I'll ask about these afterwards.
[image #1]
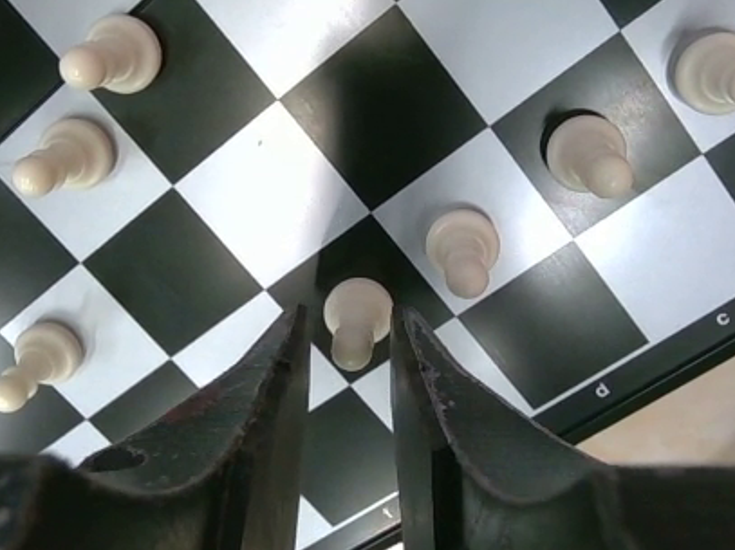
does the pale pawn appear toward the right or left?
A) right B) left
B
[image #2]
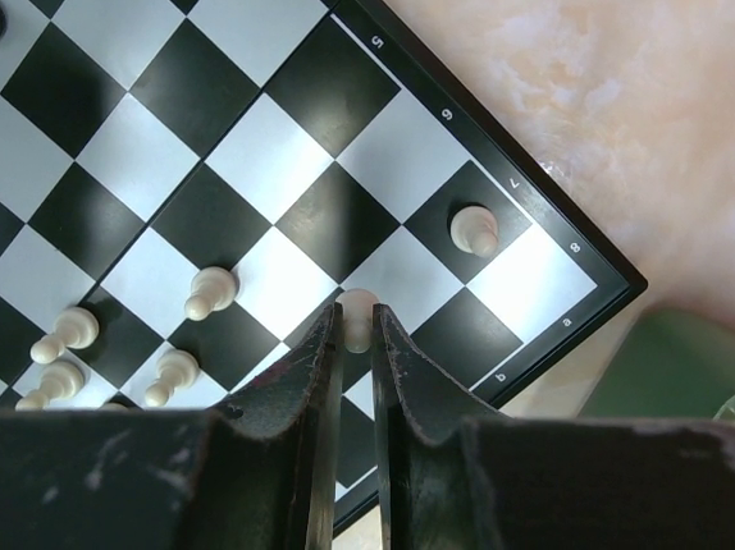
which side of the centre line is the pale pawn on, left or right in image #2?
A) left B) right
A
